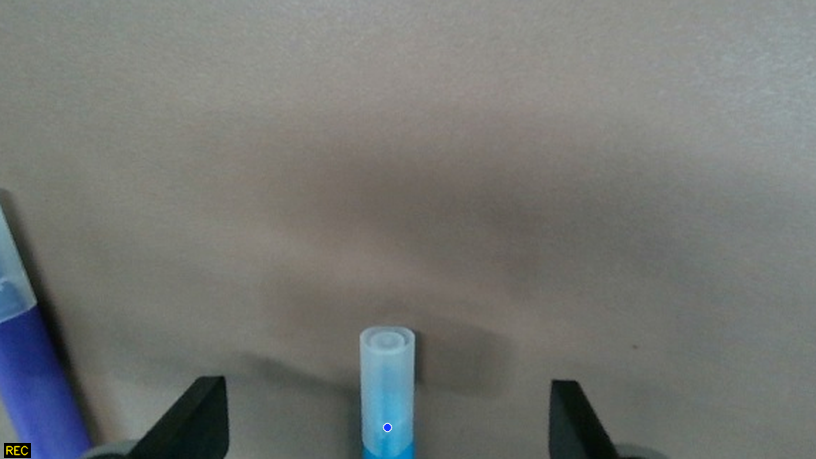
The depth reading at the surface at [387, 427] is 6 inches.
